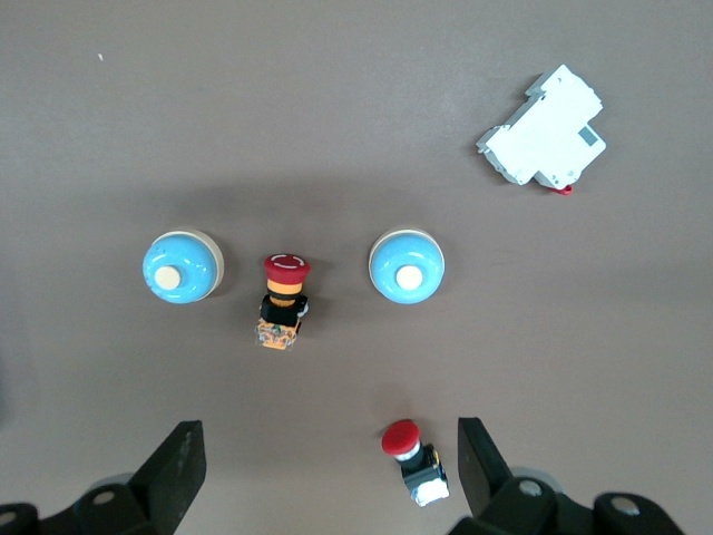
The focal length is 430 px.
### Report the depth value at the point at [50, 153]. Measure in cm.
36cm.

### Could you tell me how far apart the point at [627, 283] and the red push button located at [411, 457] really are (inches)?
10in.

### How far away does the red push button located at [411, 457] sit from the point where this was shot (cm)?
40cm.

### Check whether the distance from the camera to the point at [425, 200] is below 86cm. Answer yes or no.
Yes.

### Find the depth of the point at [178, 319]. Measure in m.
0.40m.

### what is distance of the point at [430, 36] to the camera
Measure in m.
0.32m.

